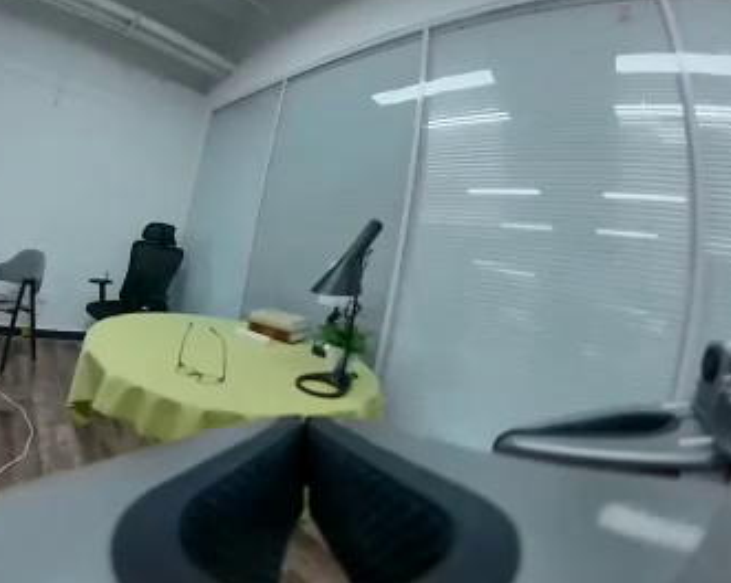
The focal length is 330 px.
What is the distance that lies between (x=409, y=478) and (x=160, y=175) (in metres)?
3.314

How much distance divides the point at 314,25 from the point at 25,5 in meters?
2.525

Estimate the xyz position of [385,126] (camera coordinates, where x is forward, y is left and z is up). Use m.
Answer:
(1.568, -0.123, 0.821)

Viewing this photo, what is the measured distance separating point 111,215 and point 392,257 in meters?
2.467

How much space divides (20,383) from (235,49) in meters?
3.337

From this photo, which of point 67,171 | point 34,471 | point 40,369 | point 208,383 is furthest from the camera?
point 67,171

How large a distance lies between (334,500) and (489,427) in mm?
1323

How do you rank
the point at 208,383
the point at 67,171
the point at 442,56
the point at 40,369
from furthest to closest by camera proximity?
the point at 67,171 → the point at 40,369 → the point at 442,56 → the point at 208,383

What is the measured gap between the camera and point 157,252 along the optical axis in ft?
7.976

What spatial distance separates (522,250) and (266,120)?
6.369 feet

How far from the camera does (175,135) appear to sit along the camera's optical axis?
260.9cm

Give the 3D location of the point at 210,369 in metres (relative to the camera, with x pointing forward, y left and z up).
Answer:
(0.848, 0.416, -0.227)

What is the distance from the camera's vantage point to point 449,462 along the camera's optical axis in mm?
80

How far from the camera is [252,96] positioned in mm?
2294

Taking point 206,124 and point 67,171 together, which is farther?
point 206,124

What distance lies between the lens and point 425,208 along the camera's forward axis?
1444 mm

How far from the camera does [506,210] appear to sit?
49.28 inches

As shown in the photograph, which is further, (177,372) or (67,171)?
(67,171)

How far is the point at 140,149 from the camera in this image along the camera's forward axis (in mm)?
2372

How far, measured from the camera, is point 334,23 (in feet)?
5.936

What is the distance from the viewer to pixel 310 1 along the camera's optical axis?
196.8 centimetres

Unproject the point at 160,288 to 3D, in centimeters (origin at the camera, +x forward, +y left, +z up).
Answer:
(240.8, 167.4, -0.7)

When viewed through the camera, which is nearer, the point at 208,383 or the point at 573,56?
the point at 208,383
